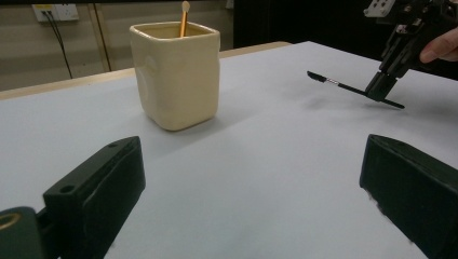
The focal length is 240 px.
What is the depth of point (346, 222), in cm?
19.4
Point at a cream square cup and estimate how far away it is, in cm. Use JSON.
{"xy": [175, 60], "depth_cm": 23.3}
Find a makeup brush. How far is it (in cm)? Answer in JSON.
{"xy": [185, 11], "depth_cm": 29.4}
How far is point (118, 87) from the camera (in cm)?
38.0
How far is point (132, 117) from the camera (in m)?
0.312
